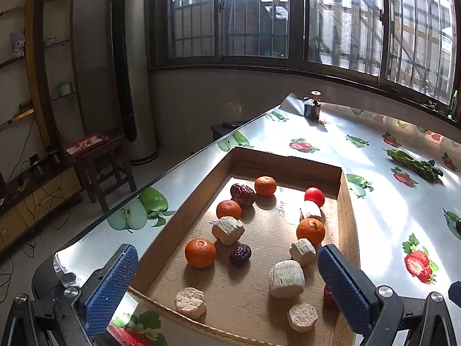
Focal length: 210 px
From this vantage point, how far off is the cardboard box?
17.5 centimetres
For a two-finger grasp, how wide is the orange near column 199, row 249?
3.3 centimetres
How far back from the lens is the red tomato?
28.6 centimetres
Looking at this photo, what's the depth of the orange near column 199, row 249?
21.2 centimetres
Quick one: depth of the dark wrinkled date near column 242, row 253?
21.8 centimetres
